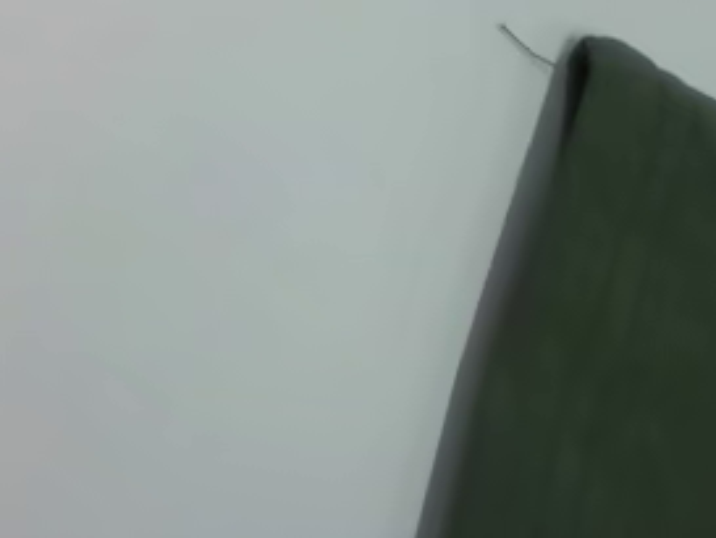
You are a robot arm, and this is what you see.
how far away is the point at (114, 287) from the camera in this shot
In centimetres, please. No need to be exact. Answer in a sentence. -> Its depth is about 19 centimeters.
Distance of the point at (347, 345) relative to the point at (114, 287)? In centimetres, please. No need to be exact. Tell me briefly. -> 3 centimeters
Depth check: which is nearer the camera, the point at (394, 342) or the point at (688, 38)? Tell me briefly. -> the point at (394, 342)
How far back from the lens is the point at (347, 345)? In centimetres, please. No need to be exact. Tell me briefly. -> Roughly 21 centimeters from the viewpoint.
